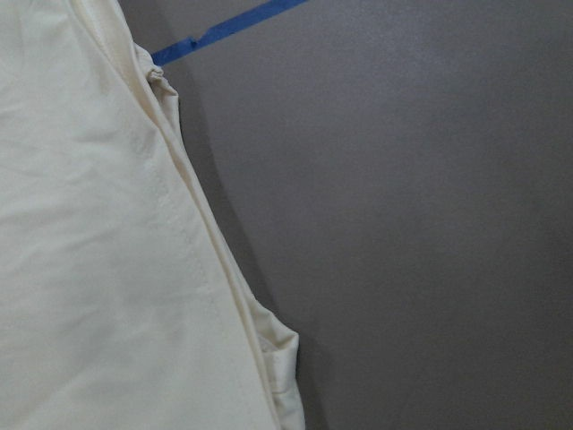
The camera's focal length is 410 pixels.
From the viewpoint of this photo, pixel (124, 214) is 0.231 m away.
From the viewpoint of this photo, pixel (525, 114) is 0.198 m away.
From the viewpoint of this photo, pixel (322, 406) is 0.195 m away.
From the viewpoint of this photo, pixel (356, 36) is 0.223 m away.
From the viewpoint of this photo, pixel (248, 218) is 0.219 m away.
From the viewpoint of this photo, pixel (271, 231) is 0.215 m away.
